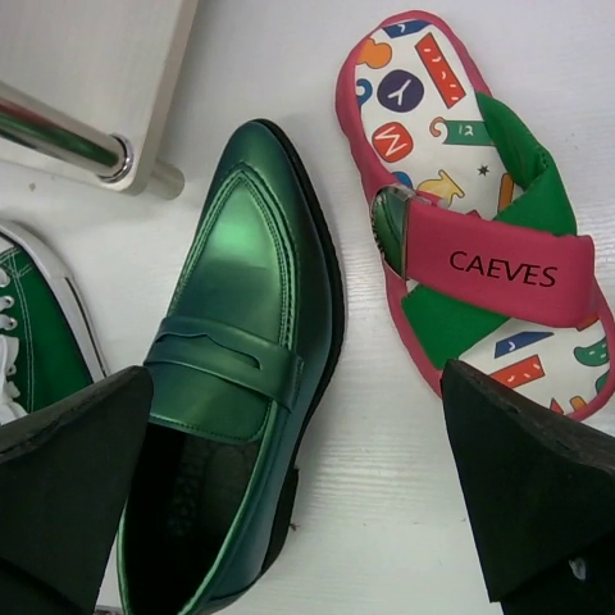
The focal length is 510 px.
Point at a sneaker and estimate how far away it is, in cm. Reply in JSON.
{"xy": [26, 349], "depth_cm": 35.5}
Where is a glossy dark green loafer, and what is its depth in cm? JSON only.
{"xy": [246, 349], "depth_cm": 28.3}
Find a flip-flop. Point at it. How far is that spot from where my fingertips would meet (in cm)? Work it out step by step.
Where the fingertips would meet: pixel (294, 376), depth ≈ 14.9 cm
Flip-flop: pixel (493, 288), depth ≈ 23.1 cm
Forward = object depth − fingertip depth = 23.1 − 14.9 = 8.2 cm
Right of the fingertips ≈ 8.8 cm
Down from the fingertips ≈ -2.9 cm
Total distance = √(forward² + right² + down²) = √(8.2² + 8.8² + (-2.9)²) = 12.4 cm
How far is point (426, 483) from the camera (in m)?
0.32
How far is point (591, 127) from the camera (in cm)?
29.5
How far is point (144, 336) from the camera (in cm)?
37.9
